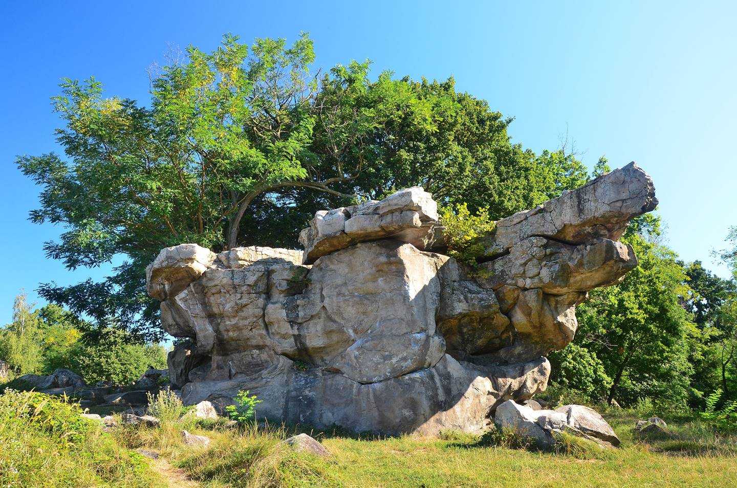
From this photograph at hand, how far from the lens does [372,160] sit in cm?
2298

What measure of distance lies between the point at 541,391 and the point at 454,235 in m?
6.05

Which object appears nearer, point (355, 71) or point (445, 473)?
point (445, 473)

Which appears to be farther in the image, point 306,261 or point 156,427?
point 306,261

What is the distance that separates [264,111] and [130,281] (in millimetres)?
9251

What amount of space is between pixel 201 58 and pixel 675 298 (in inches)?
887

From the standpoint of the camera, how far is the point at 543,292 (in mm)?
15242

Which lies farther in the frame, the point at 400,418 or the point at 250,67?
the point at 250,67

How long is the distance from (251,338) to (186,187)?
7432 mm

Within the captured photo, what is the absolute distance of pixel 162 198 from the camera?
1900 cm

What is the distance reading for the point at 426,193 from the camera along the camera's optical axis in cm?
1442

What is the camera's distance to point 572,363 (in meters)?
20.9

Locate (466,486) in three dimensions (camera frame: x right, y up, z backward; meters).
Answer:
(1.68, -4.14, -8.79)

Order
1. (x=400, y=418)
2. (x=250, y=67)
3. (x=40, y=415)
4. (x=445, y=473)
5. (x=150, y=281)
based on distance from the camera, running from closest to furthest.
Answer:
(x=40, y=415), (x=445, y=473), (x=400, y=418), (x=150, y=281), (x=250, y=67)

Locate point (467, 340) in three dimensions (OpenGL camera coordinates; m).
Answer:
(3.05, -2.98, -15.86)

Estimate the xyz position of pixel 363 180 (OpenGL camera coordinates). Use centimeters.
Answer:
(-22, 293, -2366)

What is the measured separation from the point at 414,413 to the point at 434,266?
428 cm

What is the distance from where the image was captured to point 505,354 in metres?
16.1

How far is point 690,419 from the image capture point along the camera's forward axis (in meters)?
16.1

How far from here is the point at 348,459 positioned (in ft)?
33.7

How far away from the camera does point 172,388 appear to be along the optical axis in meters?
18.5

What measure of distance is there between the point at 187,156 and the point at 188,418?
10.9 meters

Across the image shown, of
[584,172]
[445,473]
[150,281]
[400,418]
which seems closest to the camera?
[445,473]
